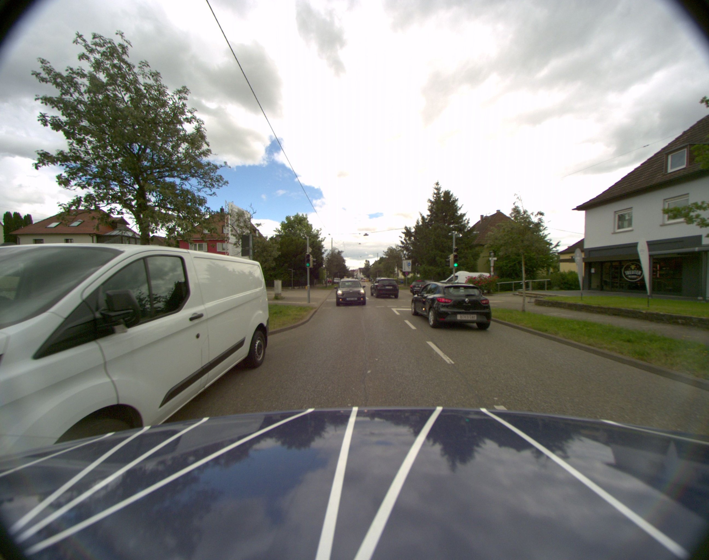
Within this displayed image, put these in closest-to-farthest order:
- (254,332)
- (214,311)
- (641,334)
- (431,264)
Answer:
(214,311) → (254,332) → (641,334) → (431,264)

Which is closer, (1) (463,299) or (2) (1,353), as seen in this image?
(2) (1,353)

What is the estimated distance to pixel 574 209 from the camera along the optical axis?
62.9 ft

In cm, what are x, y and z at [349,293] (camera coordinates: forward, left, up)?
(1424, 37, -61)

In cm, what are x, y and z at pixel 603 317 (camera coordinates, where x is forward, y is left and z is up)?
(938, -931, -129)

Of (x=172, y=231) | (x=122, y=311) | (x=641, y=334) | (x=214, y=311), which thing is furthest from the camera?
(x=641, y=334)

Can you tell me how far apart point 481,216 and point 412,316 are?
4130 centimetres

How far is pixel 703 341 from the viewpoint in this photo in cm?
610

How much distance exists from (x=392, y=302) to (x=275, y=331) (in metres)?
10.3

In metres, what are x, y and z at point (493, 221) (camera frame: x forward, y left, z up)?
(38.46, -21.33, 9.45)

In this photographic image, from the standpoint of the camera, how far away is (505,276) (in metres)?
36.8

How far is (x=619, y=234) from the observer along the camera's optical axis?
53.8 ft

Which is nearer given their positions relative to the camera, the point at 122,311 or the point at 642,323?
the point at 122,311

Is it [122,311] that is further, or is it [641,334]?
[641,334]

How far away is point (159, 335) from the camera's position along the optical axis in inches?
88.9

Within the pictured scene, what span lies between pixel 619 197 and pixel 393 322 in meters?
18.2

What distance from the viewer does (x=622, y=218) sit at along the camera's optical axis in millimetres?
16600

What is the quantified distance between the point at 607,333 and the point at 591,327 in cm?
85

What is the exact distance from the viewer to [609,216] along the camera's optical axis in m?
17.1

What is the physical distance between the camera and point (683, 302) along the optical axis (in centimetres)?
1146

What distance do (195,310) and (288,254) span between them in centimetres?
3033

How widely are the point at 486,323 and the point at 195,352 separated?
6903 mm

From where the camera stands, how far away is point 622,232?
53.1 feet
